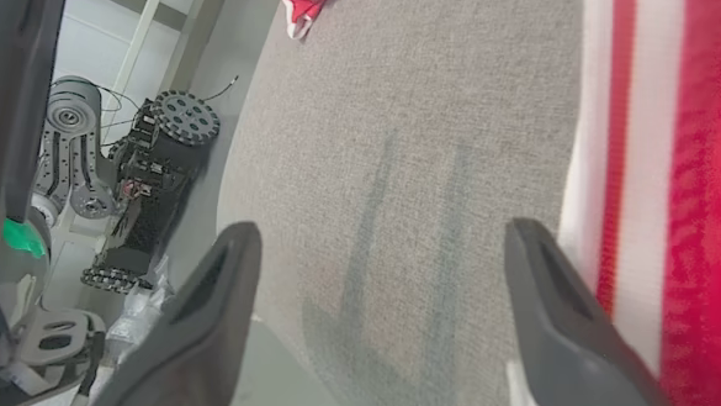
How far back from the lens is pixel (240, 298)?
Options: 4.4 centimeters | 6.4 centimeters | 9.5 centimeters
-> 9.5 centimeters
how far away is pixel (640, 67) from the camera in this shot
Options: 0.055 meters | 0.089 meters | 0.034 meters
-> 0.089 meters
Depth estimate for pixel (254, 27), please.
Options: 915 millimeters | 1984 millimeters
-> 1984 millimeters
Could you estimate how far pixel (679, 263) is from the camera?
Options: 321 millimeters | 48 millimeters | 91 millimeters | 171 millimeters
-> 91 millimeters
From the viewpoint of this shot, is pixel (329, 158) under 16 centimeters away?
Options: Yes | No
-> No
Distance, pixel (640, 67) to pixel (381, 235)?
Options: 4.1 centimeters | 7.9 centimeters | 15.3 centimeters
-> 15.3 centimeters
